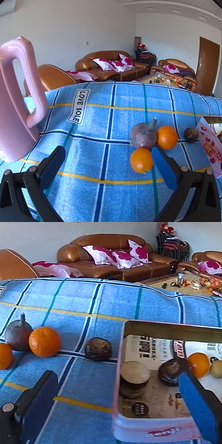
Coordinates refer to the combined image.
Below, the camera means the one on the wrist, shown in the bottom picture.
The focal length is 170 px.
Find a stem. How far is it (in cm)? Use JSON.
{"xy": [22, 318], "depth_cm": 21.6}
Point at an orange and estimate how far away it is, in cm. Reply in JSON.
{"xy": [198, 364], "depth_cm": 19.1}
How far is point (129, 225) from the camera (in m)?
3.065
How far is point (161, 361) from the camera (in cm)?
23.1
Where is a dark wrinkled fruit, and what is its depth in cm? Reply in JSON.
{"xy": [97, 348], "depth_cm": 22.4}
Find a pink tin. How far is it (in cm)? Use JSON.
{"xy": [151, 430], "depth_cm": 11.6}
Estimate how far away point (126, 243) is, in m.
2.812
